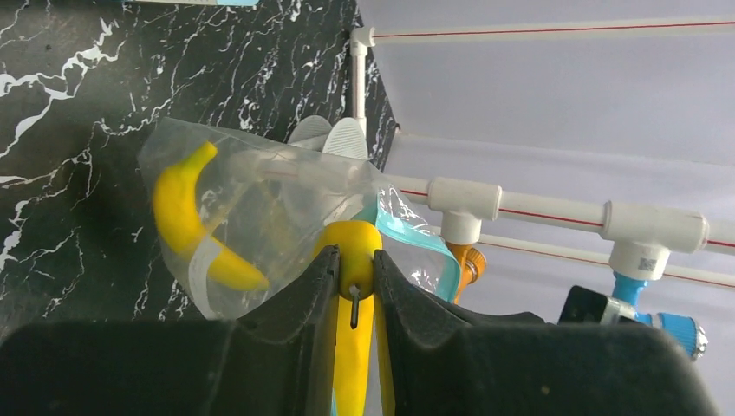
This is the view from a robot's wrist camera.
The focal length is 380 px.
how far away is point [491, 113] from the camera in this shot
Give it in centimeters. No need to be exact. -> It's about 94 centimeters away.
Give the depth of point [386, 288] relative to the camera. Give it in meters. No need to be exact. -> I'd say 0.10 meters.
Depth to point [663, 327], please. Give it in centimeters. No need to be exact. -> Depth: 32 centimeters.
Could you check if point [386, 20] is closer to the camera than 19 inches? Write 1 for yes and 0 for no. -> 0
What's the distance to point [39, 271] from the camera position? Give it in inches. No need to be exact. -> Roughly 12 inches.
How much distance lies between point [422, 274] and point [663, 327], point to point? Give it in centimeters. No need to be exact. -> The distance is about 24 centimeters.
